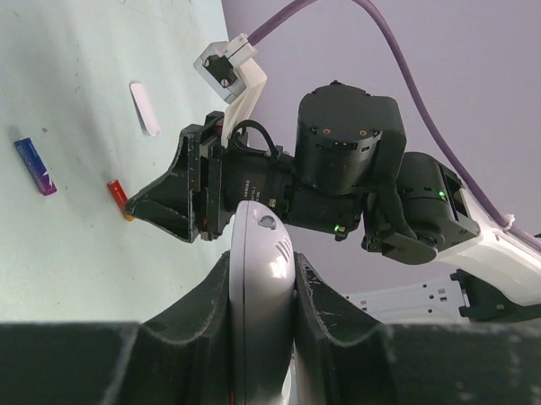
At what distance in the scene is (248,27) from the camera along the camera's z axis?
2.592 ft

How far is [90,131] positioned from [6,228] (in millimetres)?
120

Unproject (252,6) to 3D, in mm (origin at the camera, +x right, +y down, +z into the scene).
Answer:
(-41, -434, 779)

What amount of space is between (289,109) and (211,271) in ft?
2.391

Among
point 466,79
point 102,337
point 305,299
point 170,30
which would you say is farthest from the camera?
point 466,79

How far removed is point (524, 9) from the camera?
655 millimetres

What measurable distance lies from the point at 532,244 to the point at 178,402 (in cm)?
40.4

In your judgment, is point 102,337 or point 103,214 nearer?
point 102,337

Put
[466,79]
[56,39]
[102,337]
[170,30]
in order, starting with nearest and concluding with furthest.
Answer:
[102,337]
[56,39]
[170,30]
[466,79]

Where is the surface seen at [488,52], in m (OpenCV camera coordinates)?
(0.425, -0.293, 0.684)

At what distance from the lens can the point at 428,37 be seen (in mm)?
706

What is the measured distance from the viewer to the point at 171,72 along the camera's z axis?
1.575ft

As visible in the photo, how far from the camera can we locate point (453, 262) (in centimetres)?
32.0

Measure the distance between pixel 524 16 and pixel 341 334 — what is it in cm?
83.6

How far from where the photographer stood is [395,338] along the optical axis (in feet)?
0.118

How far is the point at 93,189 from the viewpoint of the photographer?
313 mm

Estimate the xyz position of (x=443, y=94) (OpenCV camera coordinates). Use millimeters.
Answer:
(355, -221, 720)

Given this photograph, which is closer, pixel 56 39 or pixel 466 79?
pixel 56 39

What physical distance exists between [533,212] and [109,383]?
890 millimetres

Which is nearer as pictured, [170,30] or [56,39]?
[56,39]

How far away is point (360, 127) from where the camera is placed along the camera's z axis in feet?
0.702

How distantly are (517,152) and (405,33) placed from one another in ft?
1.084

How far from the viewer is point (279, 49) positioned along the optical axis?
784 millimetres
